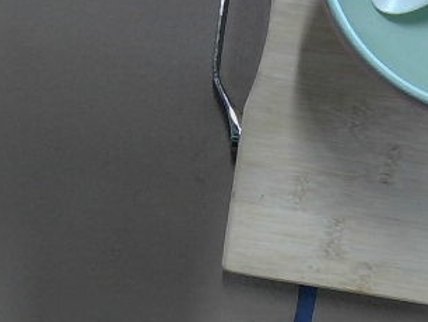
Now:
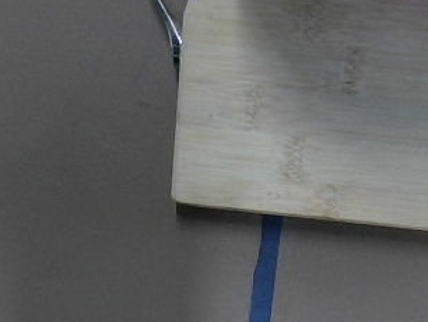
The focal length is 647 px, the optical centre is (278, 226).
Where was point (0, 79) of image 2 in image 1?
[73, 149]
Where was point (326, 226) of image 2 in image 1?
[357, 297]
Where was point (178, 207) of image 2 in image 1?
[225, 274]
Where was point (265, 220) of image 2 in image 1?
[301, 289]
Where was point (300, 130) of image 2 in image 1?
[341, 213]
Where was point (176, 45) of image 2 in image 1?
[236, 132]
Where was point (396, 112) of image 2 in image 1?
[427, 203]
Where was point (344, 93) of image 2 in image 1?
[382, 183]
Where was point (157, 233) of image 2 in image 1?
[204, 295]
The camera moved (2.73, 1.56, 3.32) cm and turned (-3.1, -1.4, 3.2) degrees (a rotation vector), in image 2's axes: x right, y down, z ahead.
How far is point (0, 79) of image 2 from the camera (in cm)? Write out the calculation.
Same point in image 1: (73, 149)
Lens distortion: small
Without the rotation = (73, 149) rotated by (3.1, 1.4, -3.2) degrees = (84, 125)
Disparity in x = 84 - 0 = 84 px
Pixels from centre = 84 - 278 = -194 px
Depth = (focal length * move right - pixels from centre * move ahead) / disparity = (647 * 2.73 - (-194) * 3.32) / 84 = (1766.31 - (-644.08)) / 84 = 2410.39 / 84 = 28.7 cm
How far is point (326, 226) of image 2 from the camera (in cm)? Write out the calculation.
Same point in image 1: (357, 297)
Lens distortion: small
Without the rotation = (357, 297) rotated by (3.1, 1.4, -3.2) degrees = (376, 257)
Disparity in x = 376 - 326 = 50 px
Pixels from centre = 376 - 278 = 98 px
Depth = (focal length * move right - pixels from centre * move ahead) / disparity = (647 * 2.73 - 98 * 3.32) / 50 = (1766.31 - 325.36) / 50 = 1440.95 / 50 = 28.8 cm
